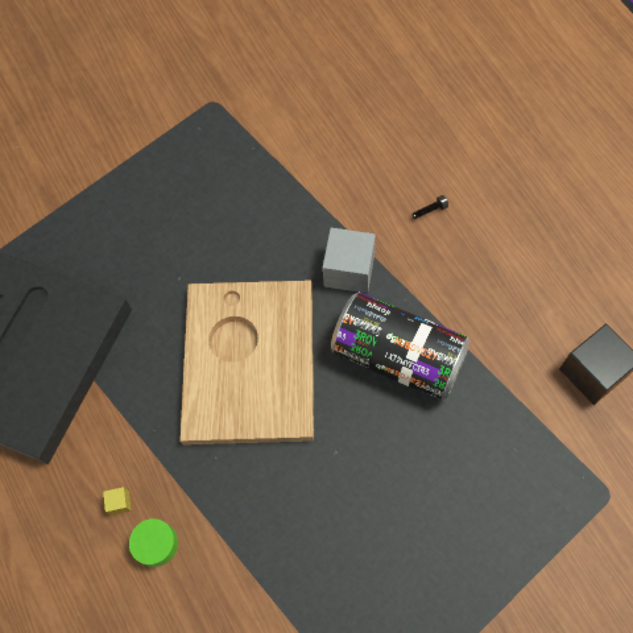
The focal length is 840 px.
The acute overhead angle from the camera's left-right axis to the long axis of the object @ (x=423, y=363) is 25 deg.
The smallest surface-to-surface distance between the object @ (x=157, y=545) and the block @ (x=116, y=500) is 21 mm.
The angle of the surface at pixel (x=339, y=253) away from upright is 90 deg.
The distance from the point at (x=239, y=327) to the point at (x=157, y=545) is 227 mm.
